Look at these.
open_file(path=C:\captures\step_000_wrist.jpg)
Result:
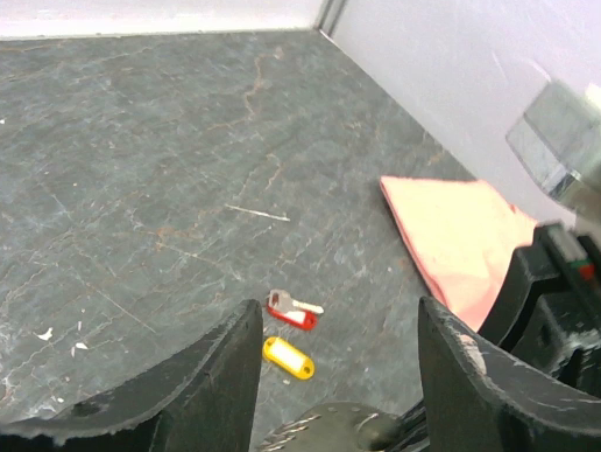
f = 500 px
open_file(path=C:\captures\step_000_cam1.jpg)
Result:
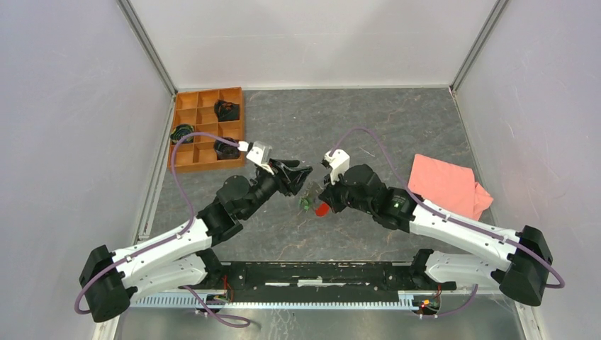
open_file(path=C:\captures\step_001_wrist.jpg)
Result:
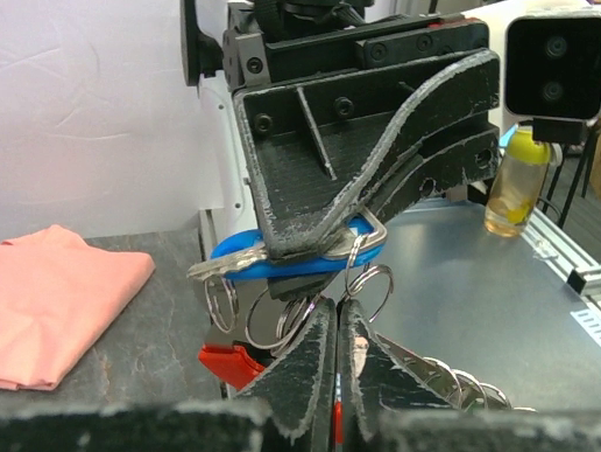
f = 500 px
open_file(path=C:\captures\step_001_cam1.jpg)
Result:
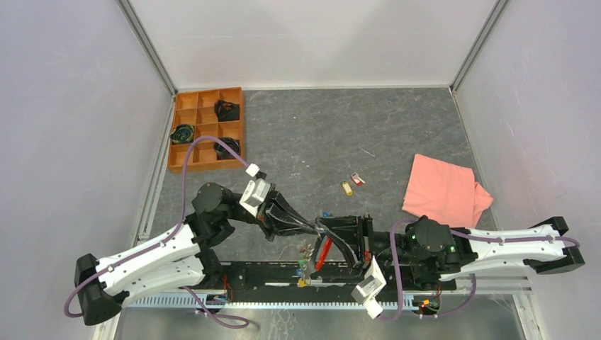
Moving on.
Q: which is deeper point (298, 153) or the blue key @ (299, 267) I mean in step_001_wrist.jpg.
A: Point (298, 153).
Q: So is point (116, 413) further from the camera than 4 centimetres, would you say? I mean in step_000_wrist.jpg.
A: Yes.
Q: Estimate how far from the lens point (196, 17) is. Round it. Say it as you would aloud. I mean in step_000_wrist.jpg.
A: Seventy-four centimetres.
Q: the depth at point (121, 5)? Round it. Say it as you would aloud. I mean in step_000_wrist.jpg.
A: Sixty-six centimetres.
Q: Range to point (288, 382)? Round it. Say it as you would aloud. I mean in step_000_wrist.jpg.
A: Forty-two centimetres.
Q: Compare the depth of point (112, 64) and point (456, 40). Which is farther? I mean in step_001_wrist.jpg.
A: Point (112, 64).
